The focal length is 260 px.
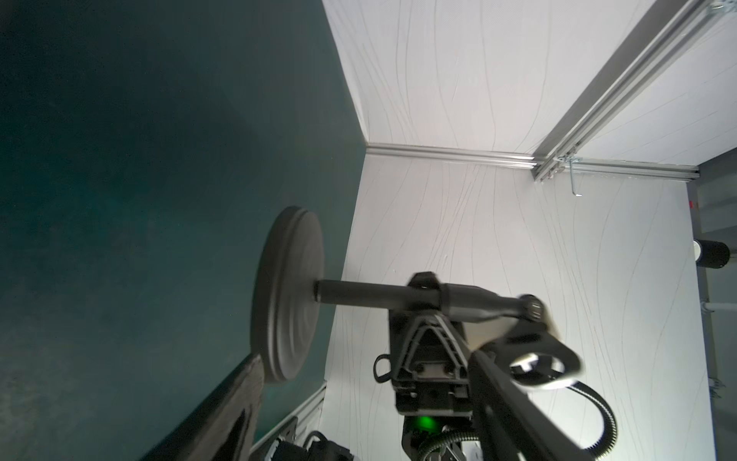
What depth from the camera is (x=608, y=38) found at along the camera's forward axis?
46.2 cm

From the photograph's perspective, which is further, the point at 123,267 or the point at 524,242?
the point at 524,242

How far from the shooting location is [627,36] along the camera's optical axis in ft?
1.48

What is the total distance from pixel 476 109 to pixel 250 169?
604mm

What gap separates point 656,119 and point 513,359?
2.483 feet

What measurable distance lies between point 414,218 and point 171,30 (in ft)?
2.38

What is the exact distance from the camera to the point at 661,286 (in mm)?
686

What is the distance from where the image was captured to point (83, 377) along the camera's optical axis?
187 mm

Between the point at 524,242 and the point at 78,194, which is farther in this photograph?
the point at 524,242

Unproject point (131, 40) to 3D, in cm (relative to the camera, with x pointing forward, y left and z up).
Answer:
(18.9, 17.1, 12.7)

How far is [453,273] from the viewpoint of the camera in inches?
30.95

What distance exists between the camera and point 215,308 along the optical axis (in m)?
0.30

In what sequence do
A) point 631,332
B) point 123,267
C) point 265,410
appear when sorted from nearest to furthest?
point 123,267, point 265,410, point 631,332

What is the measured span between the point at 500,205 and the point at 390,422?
0.68 m

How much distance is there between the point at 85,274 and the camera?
0.593 feet

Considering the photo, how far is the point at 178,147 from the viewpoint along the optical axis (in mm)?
235

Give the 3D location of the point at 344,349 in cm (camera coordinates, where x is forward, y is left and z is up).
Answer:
(75.5, 6.1, -33.9)
